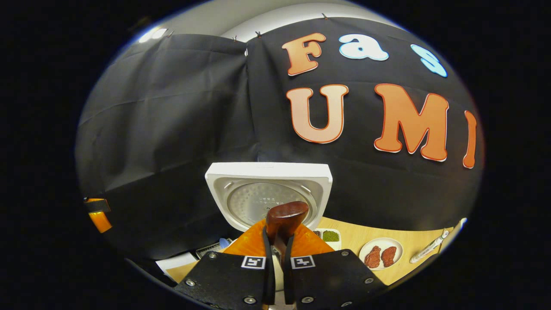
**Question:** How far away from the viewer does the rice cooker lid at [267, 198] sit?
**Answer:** 252 mm

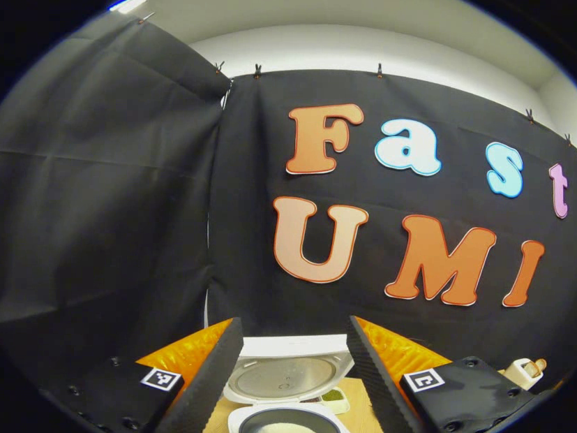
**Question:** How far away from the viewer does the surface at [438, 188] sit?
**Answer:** 580 mm

